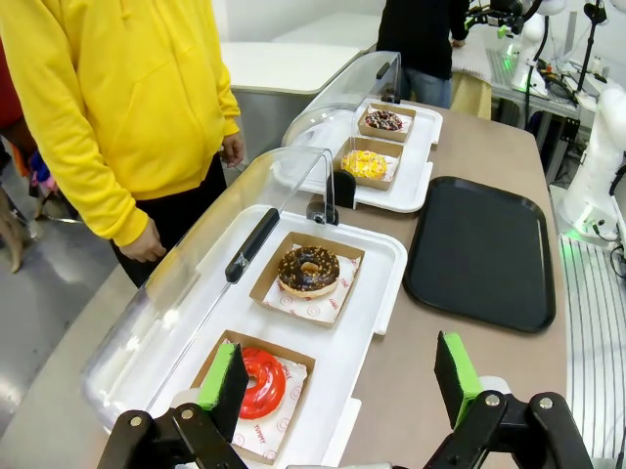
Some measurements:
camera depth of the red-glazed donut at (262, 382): 40 centimetres
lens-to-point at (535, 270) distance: 55 centimetres
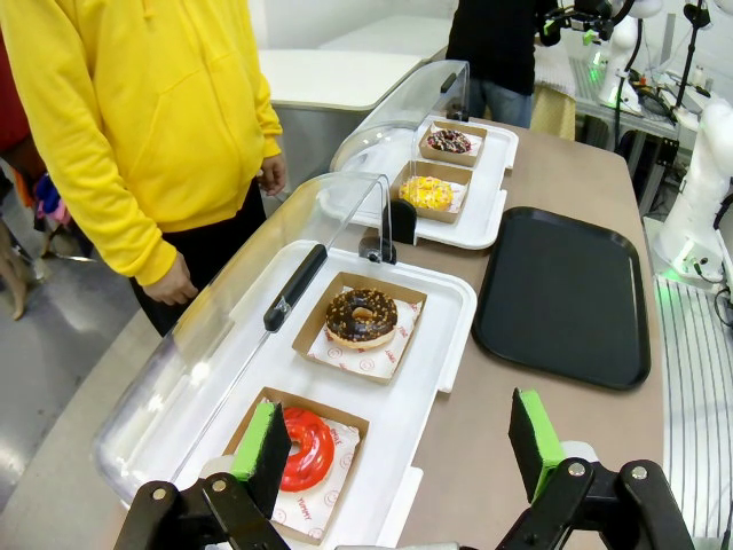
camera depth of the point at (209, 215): 74 centimetres
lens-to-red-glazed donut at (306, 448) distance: 40 centimetres
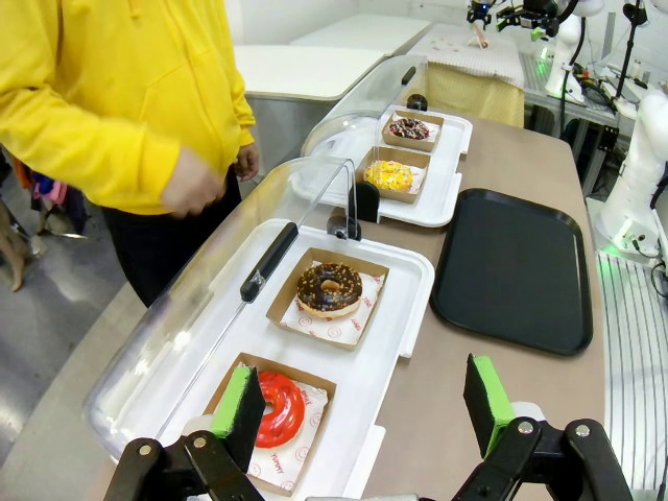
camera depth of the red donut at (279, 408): 40 centimetres
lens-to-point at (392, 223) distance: 66 centimetres
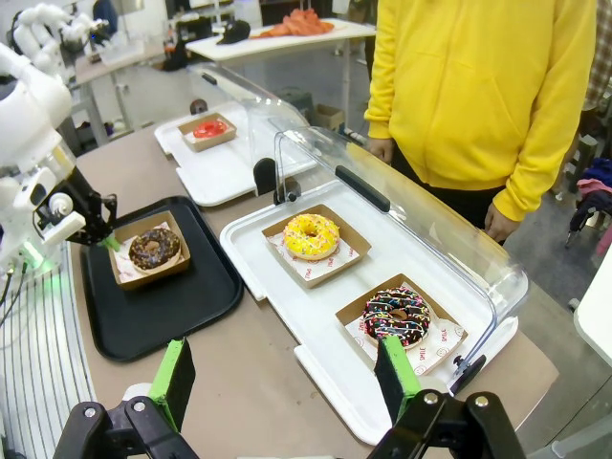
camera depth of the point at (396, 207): 39 centimetres
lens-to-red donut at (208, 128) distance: 87 centimetres
